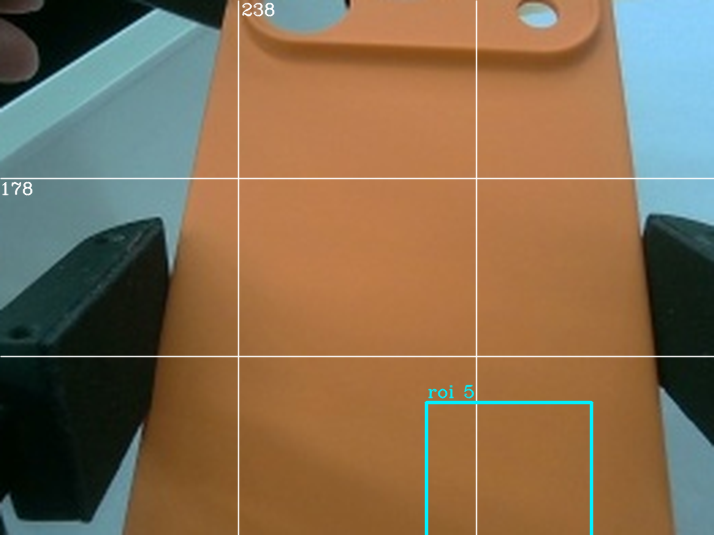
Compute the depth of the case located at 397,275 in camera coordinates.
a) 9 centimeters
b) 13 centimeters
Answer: a) 9 centimeters
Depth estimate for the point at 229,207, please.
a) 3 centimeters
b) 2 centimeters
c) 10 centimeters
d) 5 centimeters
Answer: c) 10 centimeters
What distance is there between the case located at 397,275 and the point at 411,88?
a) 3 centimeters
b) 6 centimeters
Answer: a) 3 centimeters
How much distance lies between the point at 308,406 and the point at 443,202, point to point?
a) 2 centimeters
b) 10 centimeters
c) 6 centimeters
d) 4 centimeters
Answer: d) 4 centimeters
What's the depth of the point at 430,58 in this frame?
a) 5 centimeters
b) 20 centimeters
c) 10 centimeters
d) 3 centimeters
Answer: c) 10 centimeters
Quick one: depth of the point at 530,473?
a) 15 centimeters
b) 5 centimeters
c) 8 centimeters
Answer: c) 8 centimeters
